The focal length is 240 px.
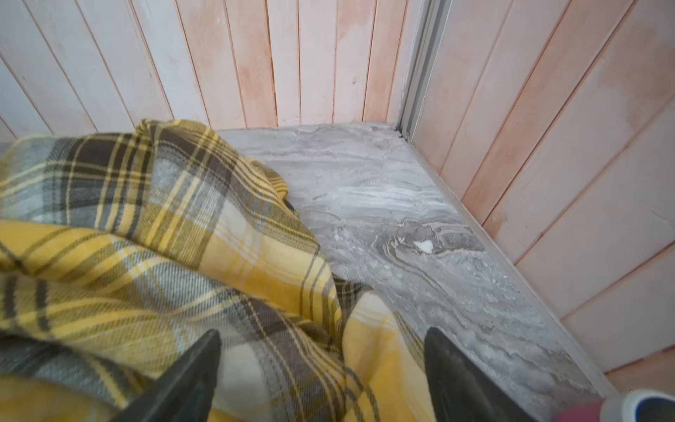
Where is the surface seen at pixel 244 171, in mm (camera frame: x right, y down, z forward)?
(-69, -29, 209)

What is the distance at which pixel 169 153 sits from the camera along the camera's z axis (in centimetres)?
15.8

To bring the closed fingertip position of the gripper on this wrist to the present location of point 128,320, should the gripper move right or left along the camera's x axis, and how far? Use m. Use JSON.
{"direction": "left", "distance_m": 0.076}

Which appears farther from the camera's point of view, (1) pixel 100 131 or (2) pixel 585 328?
(1) pixel 100 131

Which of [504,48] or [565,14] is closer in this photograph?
[565,14]

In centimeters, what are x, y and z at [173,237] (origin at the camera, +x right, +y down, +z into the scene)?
(-8.9, 1.7, 14.1)

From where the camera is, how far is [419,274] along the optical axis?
0.820 feet

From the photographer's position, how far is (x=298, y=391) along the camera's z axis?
0.367ft

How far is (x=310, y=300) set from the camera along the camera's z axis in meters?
0.195

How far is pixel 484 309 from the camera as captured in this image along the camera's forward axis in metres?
0.224

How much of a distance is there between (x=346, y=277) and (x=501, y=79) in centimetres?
32.6

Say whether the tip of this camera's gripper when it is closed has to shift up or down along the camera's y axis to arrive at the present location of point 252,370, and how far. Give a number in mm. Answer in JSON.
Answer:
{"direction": "down", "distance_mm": 18}

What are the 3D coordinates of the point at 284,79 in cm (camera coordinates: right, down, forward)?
(-7.4, -23.2, 45.8)

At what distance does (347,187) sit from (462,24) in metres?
0.306

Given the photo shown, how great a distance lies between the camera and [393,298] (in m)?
0.230

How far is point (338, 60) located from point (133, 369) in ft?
1.617

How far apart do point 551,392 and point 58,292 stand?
308mm

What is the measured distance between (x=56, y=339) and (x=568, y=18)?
0.447m

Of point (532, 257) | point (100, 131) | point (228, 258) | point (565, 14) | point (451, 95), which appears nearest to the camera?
point (228, 258)

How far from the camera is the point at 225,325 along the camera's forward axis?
11.8cm

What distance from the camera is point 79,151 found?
151 millimetres

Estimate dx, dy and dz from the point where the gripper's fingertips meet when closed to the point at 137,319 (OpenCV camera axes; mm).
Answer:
(-73, -8, 1)

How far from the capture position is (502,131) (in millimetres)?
324

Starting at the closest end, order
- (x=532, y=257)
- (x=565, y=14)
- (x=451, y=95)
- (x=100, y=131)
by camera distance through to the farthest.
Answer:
(x=565, y=14) < (x=532, y=257) < (x=451, y=95) < (x=100, y=131)

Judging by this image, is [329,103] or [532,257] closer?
[532,257]

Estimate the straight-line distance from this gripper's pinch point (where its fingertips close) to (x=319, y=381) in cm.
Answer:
4.2

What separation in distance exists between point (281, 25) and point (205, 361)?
47.6 cm
